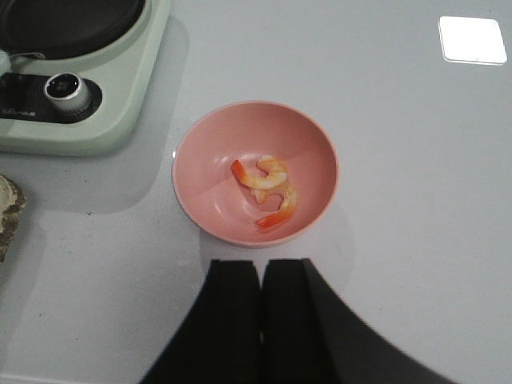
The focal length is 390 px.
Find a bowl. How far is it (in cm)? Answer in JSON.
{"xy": [244, 131], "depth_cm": 36.1}
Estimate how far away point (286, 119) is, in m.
0.350
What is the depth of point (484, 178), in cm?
37.4
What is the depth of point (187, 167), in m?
0.331
